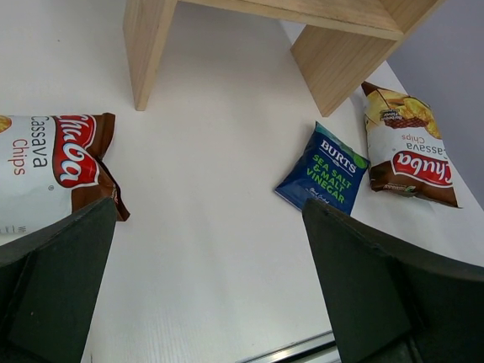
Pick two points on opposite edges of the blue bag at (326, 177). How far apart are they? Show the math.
Physical size ≈ 11.6 cm
Endpoints: (299, 160), (355, 195)
Apparent size = √((355 - 299)² + (195 - 160)²) = 66 px
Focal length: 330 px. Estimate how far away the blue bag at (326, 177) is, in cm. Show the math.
Depth = focal length · physical size / apparent size = 330 · 11.6 / 66 = 58.0 cm
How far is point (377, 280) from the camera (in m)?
0.085
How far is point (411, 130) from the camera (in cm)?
62.6
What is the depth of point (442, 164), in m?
0.604
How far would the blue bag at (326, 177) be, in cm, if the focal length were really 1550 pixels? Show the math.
Depth = focal length · physical size / apparent size = 1550 · 11.6 / 66 = 272.4 cm
